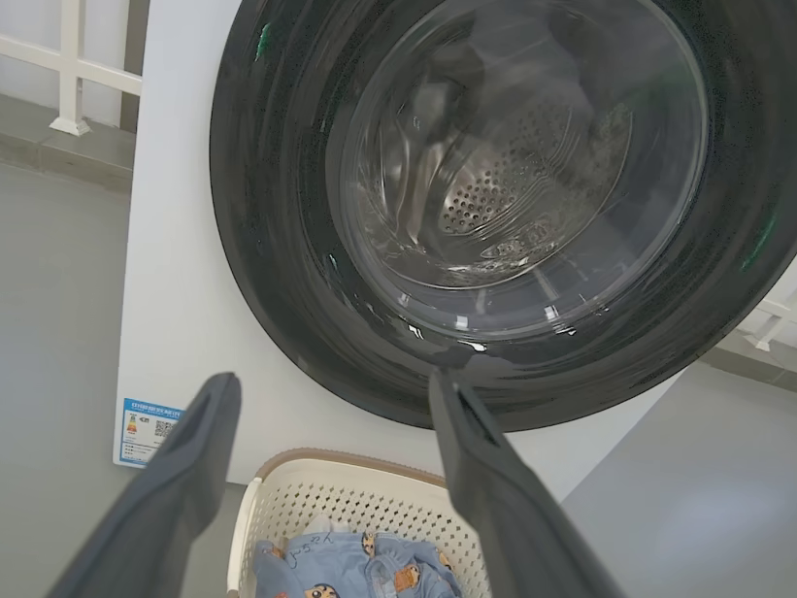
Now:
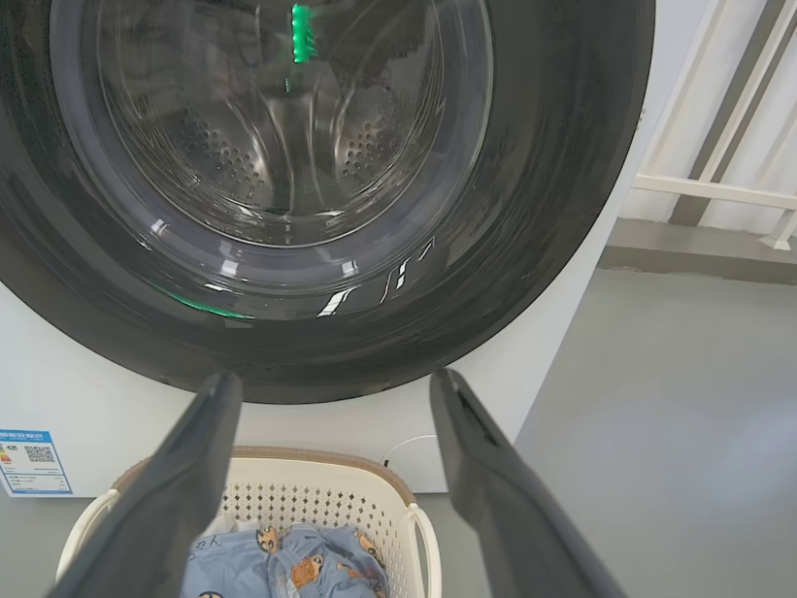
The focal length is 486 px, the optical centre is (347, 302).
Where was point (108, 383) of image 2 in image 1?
[262, 379]
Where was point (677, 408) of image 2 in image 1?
[675, 478]
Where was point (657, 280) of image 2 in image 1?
hidden
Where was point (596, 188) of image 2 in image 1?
[741, 307]
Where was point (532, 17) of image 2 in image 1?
[740, 170]
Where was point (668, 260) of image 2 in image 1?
hidden
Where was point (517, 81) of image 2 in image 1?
[709, 212]
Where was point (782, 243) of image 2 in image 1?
[764, 344]
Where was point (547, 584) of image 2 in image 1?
on the gripper
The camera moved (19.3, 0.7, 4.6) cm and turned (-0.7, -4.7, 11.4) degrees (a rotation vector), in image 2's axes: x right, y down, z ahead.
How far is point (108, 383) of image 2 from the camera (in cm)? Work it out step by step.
Match in image 1: (262, 379)
Lens distortion: small
Corrected for the turn = (262, 379) rotated by (0.7, 4.7, -11.4) degrees = (319, 383)
Parallax in x = 319 - 108 = 211 px
Pixels from centre = 319 - 347 = -28 px
Depth = (focal length * move right - pixels from centre * move ahead) / parallax = (486 * 19.3 - (-28) * 4.6) / 211 = (9379.8 - (-128.8)) / 211 = 9508.6 / 211 = 45.1 cm
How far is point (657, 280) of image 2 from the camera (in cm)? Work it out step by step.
Match in image 1: hidden, so can't triangulate
Depth by eye ~ 124.2 cm
